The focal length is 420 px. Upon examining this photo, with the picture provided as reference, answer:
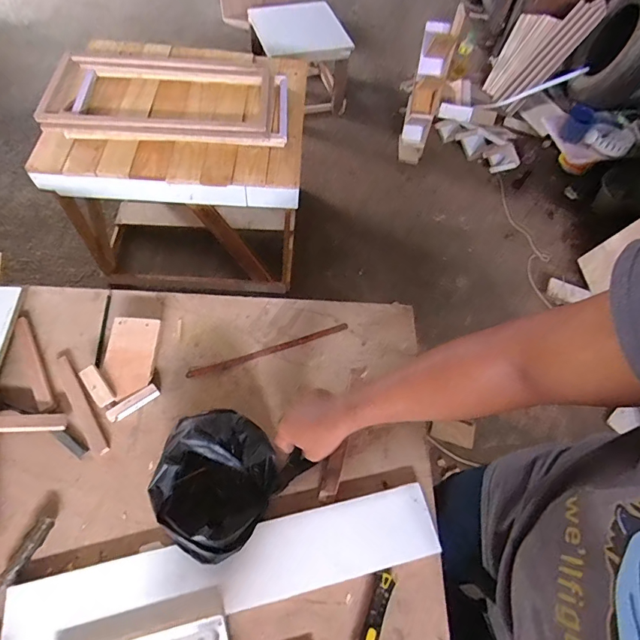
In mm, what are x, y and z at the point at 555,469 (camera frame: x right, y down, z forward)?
(283, 179, 509)

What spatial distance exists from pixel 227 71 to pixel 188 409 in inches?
47.47

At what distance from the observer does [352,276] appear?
6.663ft

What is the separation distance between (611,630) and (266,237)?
5.193 ft

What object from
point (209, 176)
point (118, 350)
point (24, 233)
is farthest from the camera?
point (24, 233)

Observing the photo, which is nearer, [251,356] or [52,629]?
[52,629]

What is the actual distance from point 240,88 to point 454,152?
1.284 metres

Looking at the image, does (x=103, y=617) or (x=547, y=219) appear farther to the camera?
(x=547, y=219)

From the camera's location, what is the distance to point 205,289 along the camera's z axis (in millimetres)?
1694

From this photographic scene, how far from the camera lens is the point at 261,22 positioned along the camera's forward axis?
2.360m

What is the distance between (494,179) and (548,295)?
712 millimetres

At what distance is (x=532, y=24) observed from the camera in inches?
84.21

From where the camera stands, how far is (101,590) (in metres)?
0.581

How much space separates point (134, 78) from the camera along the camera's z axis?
1.399 m

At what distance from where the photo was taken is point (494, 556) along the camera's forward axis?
1.763ft

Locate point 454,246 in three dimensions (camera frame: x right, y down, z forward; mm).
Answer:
(634, -345, 1989)

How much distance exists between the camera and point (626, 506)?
0.962 ft

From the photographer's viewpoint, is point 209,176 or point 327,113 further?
point 327,113

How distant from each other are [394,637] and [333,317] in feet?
1.707

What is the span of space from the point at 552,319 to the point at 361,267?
166.1 cm

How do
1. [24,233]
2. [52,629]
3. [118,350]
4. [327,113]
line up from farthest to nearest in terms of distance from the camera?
[327,113]
[24,233]
[118,350]
[52,629]

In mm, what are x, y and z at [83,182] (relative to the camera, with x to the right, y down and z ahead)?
(-687, -399, 1230)

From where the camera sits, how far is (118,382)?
721 millimetres
